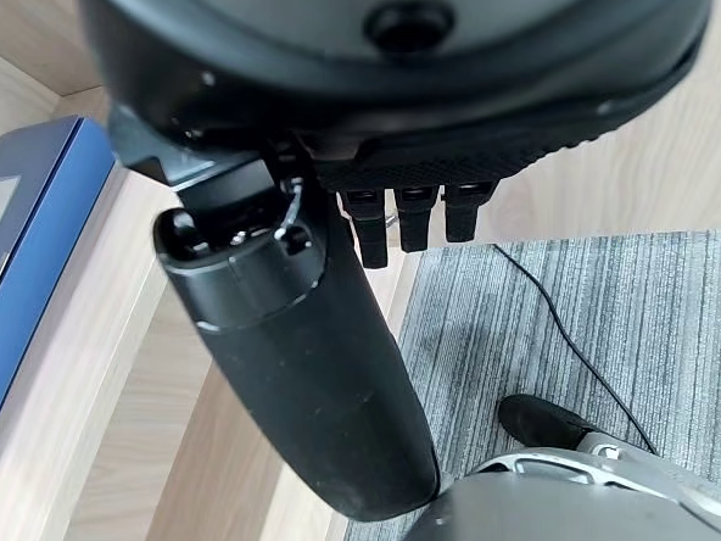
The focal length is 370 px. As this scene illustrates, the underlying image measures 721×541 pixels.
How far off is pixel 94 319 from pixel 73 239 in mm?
90

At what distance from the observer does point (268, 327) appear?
0.07 meters

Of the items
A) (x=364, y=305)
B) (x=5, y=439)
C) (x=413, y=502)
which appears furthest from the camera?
(x=5, y=439)

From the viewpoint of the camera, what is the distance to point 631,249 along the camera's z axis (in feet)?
1.81

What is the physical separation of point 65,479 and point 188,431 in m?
0.45

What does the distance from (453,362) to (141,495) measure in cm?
55.9

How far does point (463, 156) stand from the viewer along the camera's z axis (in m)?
0.06

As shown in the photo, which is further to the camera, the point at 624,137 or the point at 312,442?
the point at 624,137

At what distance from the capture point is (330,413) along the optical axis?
0.251ft

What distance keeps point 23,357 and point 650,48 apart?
413 mm

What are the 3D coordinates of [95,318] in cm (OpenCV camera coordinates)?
(-20.0, 3.6, 27.9)

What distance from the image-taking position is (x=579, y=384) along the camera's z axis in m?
0.53

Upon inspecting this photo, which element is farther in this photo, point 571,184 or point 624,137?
point 571,184

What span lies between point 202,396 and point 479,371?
1.585ft

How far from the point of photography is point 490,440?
0.55 meters

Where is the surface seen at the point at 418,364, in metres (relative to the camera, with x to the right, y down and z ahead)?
(0.100, 0.165, 0.639)

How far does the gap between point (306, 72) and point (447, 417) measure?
24.49 inches

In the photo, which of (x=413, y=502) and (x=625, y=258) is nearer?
(x=413, y=502)

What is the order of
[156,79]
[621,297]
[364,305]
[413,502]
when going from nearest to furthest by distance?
[156,79], [364,305], [413,502], [621,297]

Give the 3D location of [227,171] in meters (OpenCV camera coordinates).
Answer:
(-0.021, -0.016, 0.059)

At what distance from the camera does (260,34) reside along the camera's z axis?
42 millimetres

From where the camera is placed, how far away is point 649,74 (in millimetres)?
50

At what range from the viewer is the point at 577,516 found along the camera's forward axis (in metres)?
0.09
